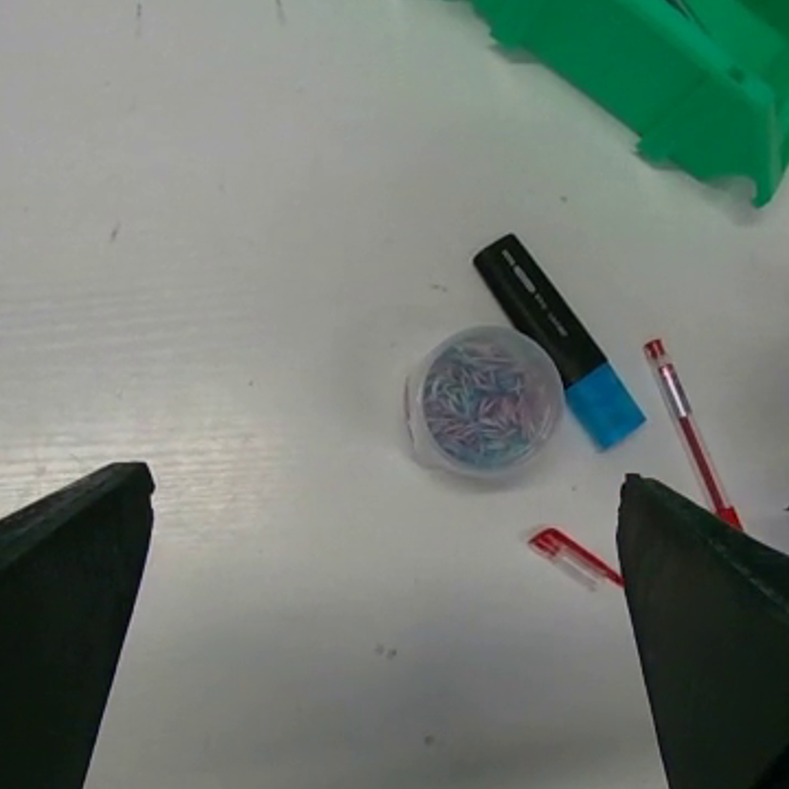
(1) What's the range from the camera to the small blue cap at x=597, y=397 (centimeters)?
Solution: The small blue cap at x=597, y=397 sits about 38.1 cm away.
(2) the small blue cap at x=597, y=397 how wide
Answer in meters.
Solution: The small blue cap at x=597, y=397: about 0.024 m.
